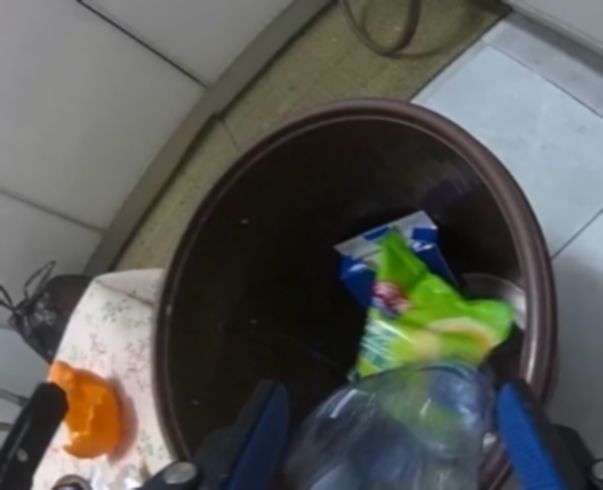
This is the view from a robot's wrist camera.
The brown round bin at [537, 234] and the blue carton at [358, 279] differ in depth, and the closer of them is the brown round bin.
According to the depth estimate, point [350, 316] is 41.1 cm from the camera.
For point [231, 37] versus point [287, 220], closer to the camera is point [287, 220].
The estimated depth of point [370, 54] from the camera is 67.7 cm.
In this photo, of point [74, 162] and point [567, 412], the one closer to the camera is point [567, 412].
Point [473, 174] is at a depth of 18.3 cm.
